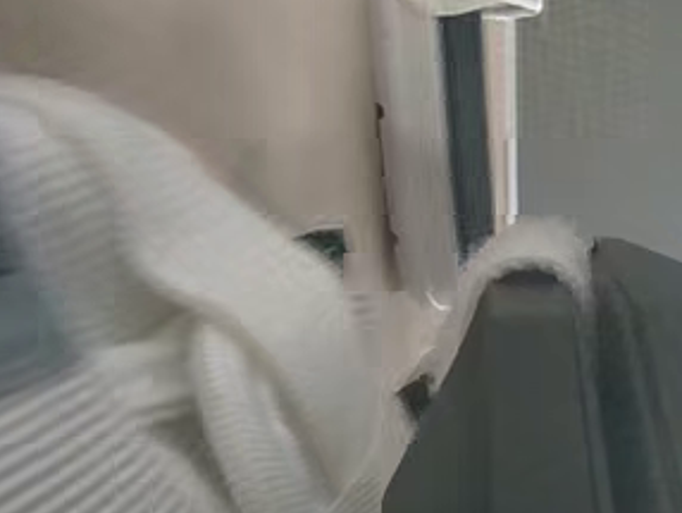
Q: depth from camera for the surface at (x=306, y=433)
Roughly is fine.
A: 4 in
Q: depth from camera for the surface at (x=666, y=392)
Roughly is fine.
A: 3 in
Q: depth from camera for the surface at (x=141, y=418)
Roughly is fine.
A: 3 in
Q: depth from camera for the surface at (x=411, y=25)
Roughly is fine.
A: 13 in
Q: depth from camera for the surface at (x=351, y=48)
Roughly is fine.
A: 12 in
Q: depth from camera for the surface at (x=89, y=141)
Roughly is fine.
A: 4 in
